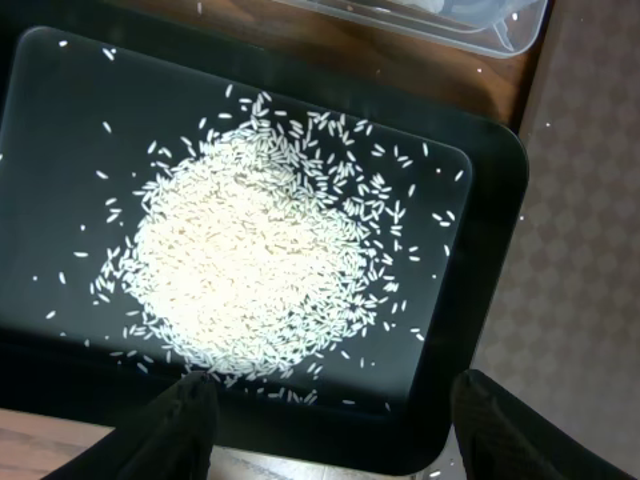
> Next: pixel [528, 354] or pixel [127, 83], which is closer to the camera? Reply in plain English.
Looking at pixel [528, 354] and pixel [127, 83], what sits nearer the lens is pixel [127, 83].
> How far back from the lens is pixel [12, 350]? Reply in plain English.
In this image, the depth of pixel [12, 350] is roughly 23.3 cm.
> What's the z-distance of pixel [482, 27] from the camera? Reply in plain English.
From where the picture was taken, pixel [482, 27] is about 23.1 cm away.
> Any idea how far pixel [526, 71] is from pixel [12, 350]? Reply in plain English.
Measured point to point, pixel [526, 71] and pixel [12, 350] are 32.2 cm apart.
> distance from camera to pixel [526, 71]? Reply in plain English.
The depth of pixel [526, 71] is 24.3 cm.
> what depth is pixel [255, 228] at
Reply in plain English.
The depth of pixel [255, 228] is 23.4 cm.
